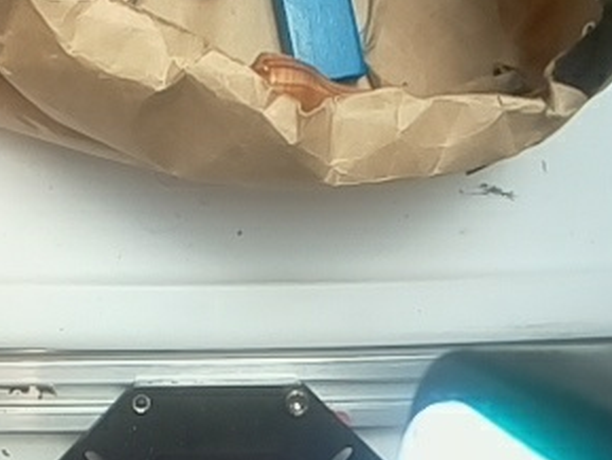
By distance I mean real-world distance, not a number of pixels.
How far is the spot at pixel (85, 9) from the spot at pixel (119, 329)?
145 mm
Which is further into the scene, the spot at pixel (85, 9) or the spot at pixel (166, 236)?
The spot at pixel (166, 236)
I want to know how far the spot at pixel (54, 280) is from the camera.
266 mm
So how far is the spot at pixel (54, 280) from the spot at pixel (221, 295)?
66 mm
